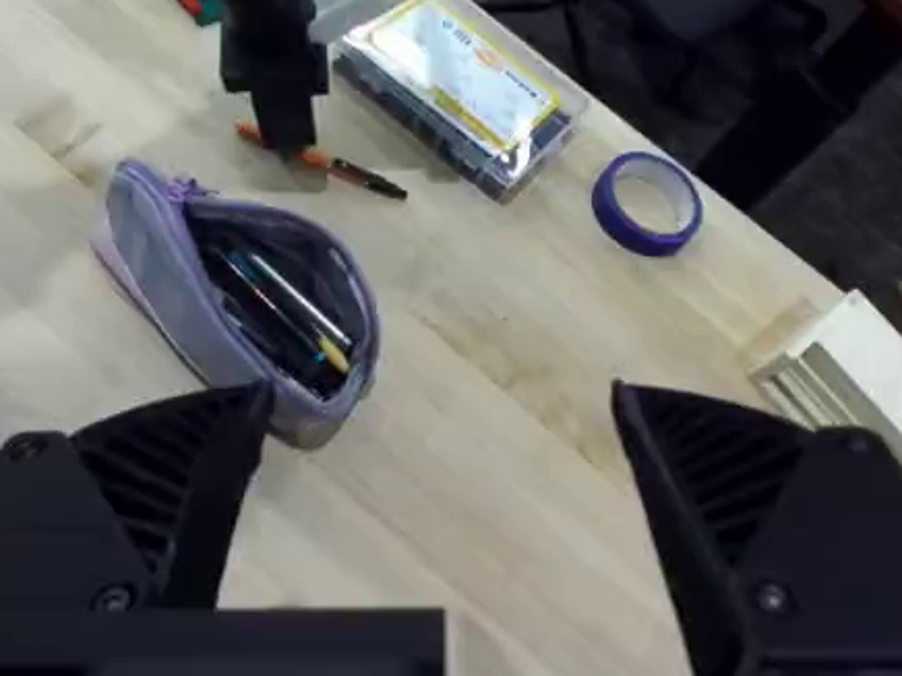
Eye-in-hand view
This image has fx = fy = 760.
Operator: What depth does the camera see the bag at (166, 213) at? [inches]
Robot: Maybe 17.7 in.
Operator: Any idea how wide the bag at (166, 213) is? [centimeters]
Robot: 11.5 cm or so.
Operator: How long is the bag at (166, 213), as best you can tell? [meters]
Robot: Maybe 0.210 m.
